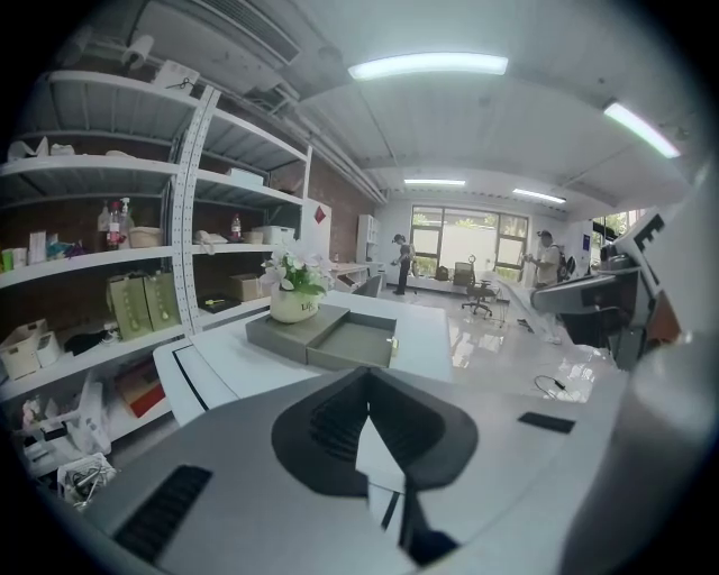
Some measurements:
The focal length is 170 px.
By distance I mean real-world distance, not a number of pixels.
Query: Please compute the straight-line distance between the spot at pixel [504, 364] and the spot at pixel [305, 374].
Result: Roughly 234.5 centimeters.
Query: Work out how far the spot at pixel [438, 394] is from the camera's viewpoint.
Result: It's about 6.6 centimeters away.
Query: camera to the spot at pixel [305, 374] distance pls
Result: Close to 29.0 centimeters.
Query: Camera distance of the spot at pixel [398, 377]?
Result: The depth is 9.2 centimeters.
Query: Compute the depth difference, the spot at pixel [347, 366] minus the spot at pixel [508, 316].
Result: -273.2 centimeters.
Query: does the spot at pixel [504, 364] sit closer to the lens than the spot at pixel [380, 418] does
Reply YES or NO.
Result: NO
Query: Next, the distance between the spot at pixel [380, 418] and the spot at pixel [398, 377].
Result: They're about 2.9 centimeters apart.
